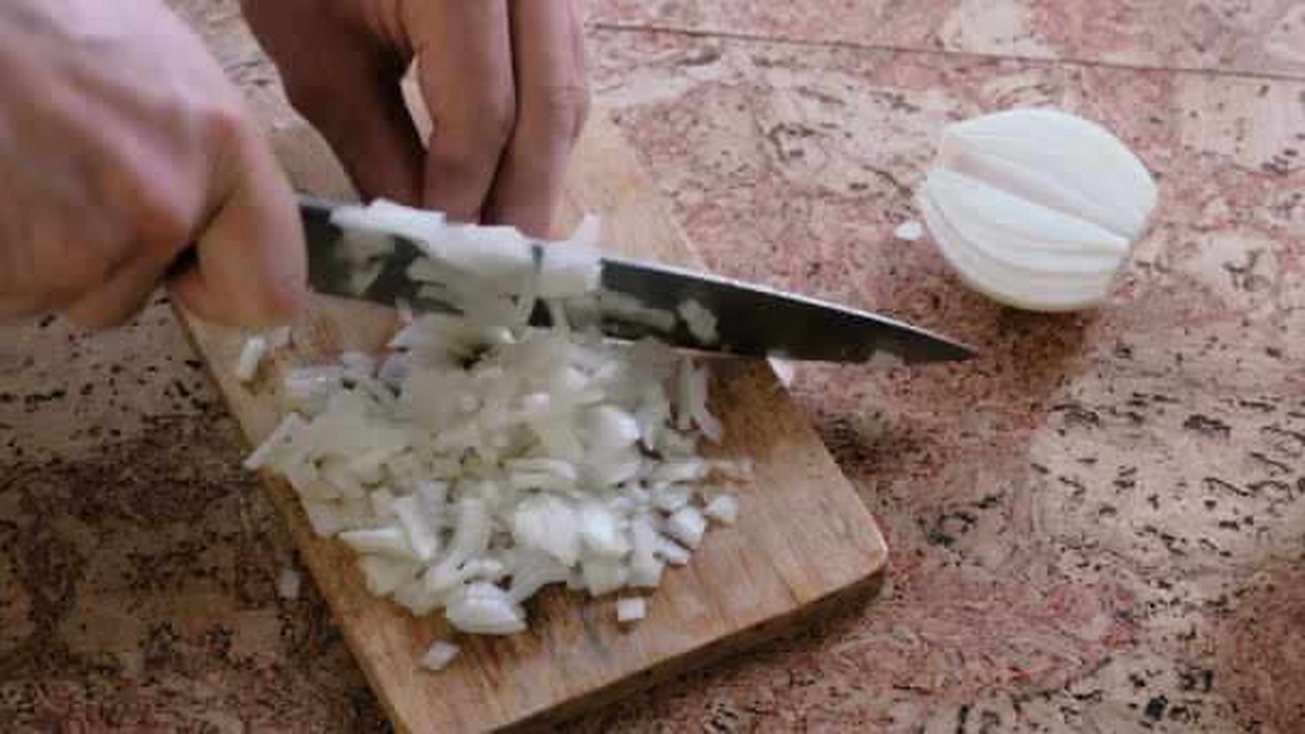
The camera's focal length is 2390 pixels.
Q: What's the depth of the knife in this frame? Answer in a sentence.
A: Relative to the camera, the knife sits at a depth of 694 millimetres.
